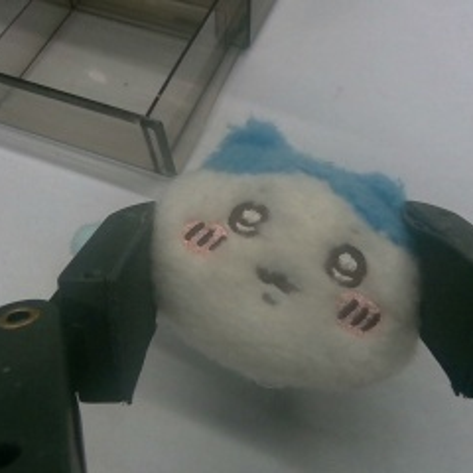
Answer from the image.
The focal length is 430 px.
Query: Estimate the small white plush toy's real width, not how big it looks in the image. Measure in centimetres. Don't use digits.
Result: five centimetres
Query: How far is the small white plush toy from me, looking through this camera? Measure in centimetres. Don't use digits.
Result: seven centimetres
